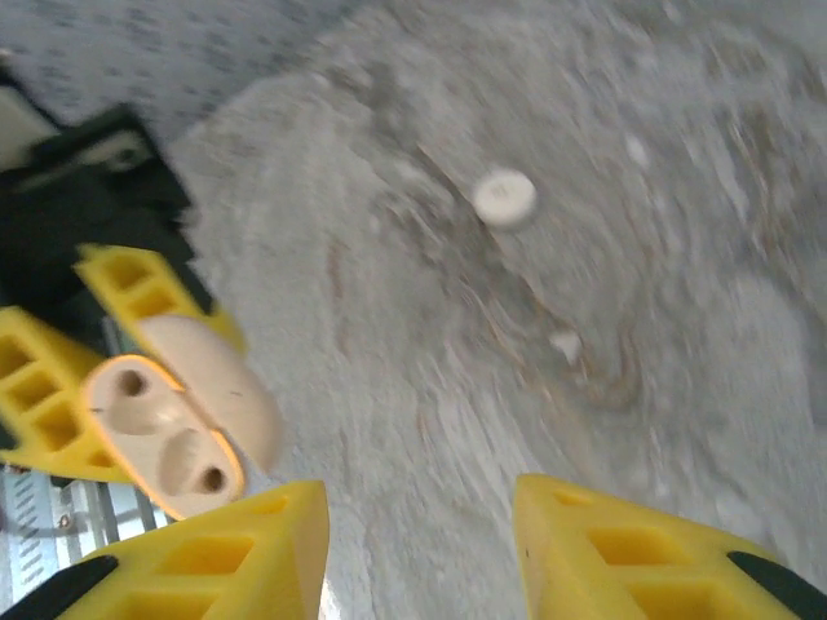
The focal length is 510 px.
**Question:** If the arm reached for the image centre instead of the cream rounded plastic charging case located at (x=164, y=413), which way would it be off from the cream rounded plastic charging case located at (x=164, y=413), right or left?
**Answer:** right

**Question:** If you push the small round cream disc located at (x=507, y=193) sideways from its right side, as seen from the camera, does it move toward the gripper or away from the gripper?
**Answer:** toward the gripper

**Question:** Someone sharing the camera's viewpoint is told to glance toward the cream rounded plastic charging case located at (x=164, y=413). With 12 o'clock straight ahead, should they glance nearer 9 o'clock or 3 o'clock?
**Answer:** 9 o'clock

